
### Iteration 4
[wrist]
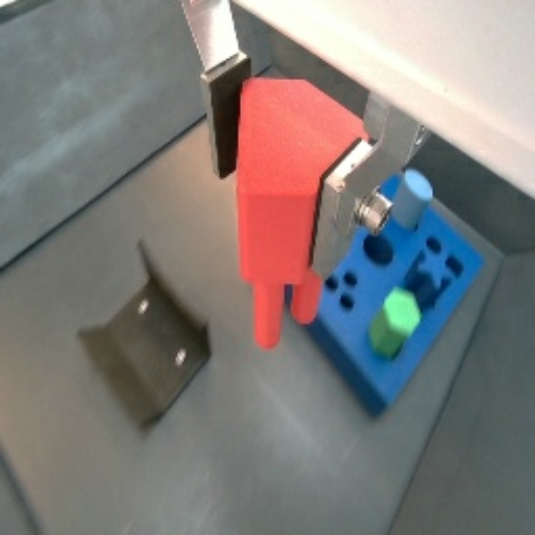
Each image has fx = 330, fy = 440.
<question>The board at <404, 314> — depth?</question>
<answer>~34.7cm</answer>

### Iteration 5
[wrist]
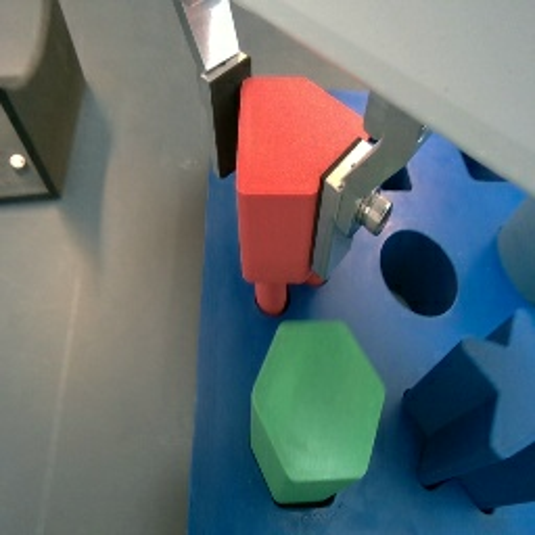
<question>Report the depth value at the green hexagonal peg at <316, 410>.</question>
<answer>~10.1cm</answer>
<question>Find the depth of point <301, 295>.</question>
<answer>~17.6cm</answer>
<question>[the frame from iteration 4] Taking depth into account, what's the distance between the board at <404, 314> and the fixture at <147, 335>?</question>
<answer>~30.8cm</answer>
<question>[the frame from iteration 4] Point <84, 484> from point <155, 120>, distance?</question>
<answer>~41.4cm</answer>
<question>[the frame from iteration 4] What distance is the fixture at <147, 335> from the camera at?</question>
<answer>~41.6cm</answer>
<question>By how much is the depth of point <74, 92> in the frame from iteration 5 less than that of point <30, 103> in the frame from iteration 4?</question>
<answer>16.2cm</answer>
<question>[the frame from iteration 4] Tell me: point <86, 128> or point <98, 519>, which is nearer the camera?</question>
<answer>point <98, 519></answer>
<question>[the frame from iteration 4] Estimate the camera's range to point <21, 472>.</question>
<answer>~35.1cm</answer>
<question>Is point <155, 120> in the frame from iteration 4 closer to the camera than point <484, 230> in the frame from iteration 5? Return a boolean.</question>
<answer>false</answer>
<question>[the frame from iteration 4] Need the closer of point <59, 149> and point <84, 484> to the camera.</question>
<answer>point <84, 484></answer>
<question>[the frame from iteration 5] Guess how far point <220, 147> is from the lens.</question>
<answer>~15.8cm</answer>
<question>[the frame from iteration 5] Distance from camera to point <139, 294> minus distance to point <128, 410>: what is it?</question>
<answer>~3.3cm</answer>
